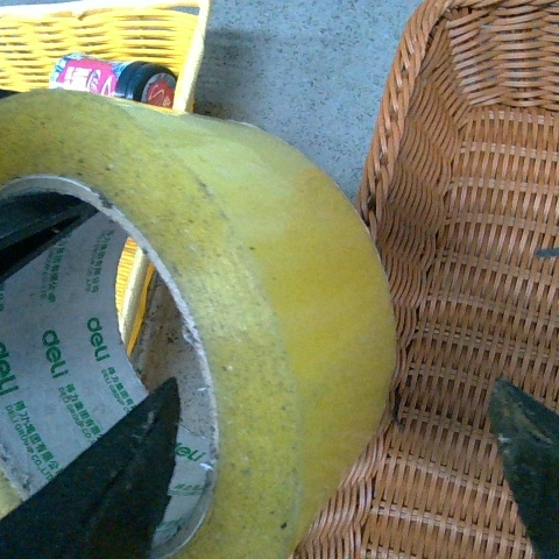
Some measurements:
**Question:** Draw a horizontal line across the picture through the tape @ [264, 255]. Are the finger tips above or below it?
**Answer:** below

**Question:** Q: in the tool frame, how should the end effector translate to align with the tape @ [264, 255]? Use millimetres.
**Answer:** left: 11 millimeters / up: 36 millimeters

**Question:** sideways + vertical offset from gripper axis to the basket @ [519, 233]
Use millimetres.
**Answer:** right: 115 millimeters / down: 29 millimeters

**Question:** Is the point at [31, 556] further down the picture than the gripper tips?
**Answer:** yes

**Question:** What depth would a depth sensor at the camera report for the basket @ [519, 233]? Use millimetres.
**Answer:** 244 millimeters

